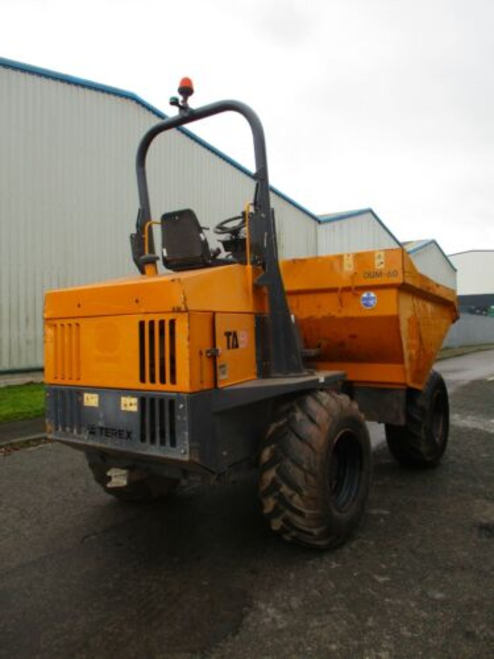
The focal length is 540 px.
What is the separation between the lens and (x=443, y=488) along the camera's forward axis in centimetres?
481

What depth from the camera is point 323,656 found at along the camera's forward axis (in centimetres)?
243

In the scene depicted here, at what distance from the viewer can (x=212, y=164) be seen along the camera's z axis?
15711mm

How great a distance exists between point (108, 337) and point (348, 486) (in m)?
2.00

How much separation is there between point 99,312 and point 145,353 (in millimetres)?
471

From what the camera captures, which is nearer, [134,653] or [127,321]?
[134,653]

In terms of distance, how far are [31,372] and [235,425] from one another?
8981 millimetres

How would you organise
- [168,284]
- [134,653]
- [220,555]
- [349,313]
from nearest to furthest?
[134,653], [168,284], [220,555], [349,313]

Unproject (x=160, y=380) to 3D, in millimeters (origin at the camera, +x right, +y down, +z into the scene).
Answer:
(-491, 288, 3029)

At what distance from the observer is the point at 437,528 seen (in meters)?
3.89

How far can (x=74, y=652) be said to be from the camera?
251 centimetres

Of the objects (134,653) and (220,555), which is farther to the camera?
(220,555)

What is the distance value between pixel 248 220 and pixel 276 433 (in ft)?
4.54

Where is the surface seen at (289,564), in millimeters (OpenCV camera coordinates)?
(262, 1463, 3336)

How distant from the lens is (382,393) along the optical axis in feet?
16.1

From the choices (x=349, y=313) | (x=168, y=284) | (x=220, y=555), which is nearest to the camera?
(x=168, y=284)

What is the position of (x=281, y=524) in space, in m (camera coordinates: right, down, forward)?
(0.21, 1.22, 3.34)

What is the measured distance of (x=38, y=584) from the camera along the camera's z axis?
10.4ft

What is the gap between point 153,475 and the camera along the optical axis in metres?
3.99

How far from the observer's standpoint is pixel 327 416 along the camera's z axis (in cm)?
353

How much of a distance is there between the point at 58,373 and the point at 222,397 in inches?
47.2

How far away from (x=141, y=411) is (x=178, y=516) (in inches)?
58.2
